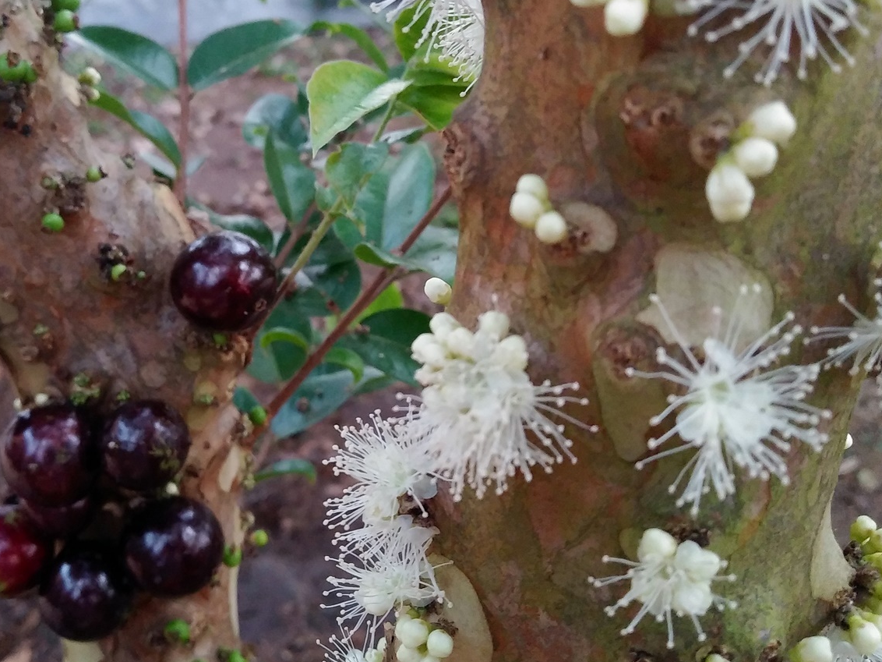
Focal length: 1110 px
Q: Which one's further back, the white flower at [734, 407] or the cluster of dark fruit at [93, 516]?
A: cluster of dark fruit
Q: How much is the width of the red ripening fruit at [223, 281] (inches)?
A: 0.9
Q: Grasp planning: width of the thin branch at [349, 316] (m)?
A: 0.003
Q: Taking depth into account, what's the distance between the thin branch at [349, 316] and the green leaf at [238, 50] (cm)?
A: 8.3
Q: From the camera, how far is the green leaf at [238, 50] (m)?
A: 0.313
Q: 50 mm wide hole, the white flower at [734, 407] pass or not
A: Yes.
